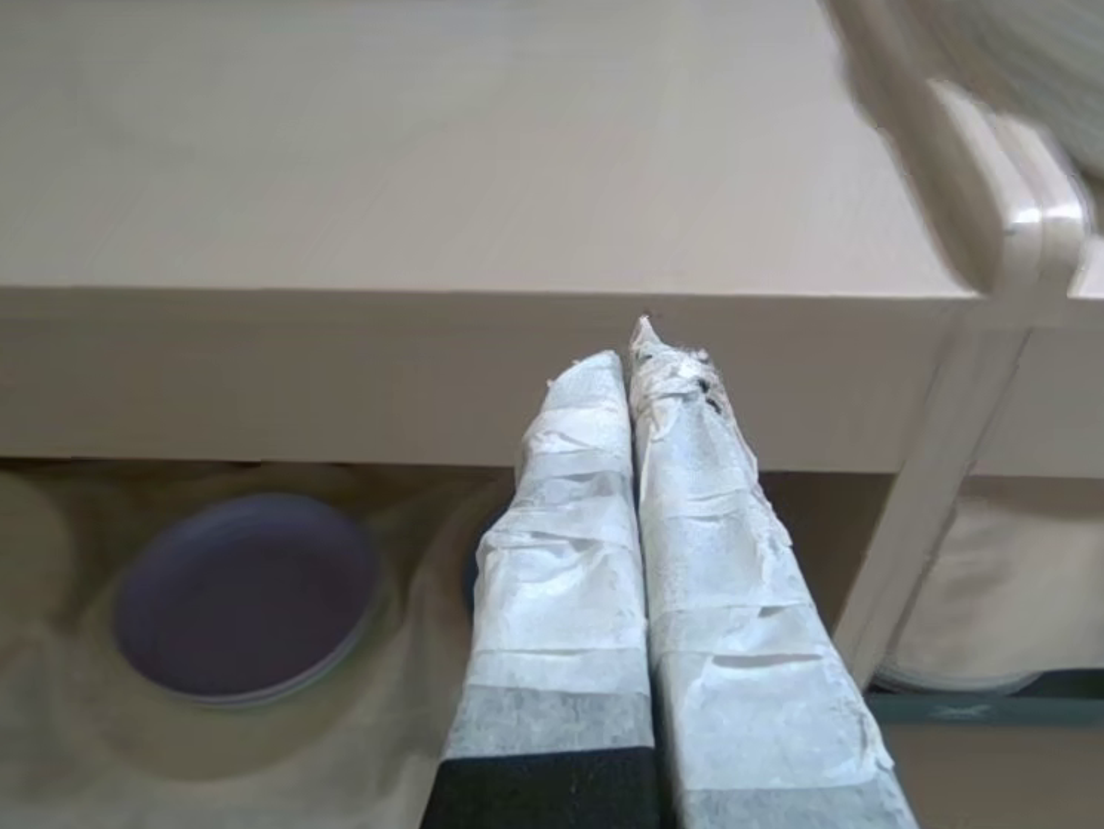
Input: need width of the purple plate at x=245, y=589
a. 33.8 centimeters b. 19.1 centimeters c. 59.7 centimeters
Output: b. 19.1 centimeters
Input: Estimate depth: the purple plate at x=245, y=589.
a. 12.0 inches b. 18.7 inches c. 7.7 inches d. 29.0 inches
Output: d. 29.0 inches
